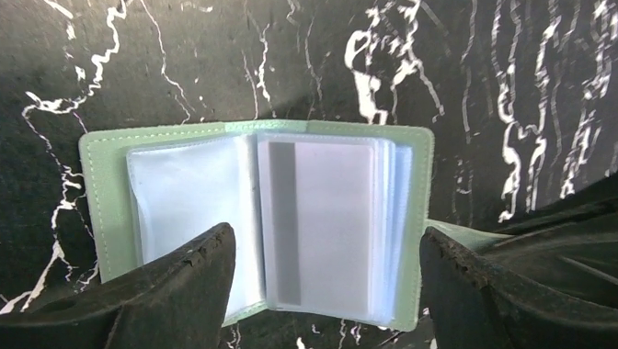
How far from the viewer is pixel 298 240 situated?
197 millimetres

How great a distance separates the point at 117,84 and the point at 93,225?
0.058 m

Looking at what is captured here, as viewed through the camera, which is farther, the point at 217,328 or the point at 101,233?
the point at 101,233

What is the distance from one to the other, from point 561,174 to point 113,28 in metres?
0.393

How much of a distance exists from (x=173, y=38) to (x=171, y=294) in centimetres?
11.6

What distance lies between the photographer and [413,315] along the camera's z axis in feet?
0.636

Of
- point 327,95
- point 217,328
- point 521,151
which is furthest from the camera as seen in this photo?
point 521,151

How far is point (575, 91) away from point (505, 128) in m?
0.109

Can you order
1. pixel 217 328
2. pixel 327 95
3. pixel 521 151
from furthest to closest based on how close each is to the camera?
pixel 521 151
pixel 327 95
pixel 217 328

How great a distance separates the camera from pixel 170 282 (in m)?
0.090

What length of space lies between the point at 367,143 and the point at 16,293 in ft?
0.500

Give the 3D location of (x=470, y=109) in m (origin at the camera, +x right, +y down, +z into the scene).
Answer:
(0.115, -0.046, 0.278)

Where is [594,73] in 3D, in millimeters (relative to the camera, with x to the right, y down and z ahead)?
(274, -98, 364)

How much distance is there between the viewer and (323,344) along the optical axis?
25.3cm

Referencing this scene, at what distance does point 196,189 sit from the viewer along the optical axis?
18.3cm

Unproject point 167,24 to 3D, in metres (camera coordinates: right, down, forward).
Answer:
(-0.057, -0.061, 0.165)

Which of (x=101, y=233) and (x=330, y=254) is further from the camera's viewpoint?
(x=330, y=254)

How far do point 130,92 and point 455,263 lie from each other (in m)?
0.138

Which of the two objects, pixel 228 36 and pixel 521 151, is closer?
pixel 228 36

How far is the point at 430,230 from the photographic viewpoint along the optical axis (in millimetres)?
130

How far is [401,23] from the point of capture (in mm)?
227

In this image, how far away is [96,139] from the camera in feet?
0.527

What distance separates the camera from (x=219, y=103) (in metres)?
0.183
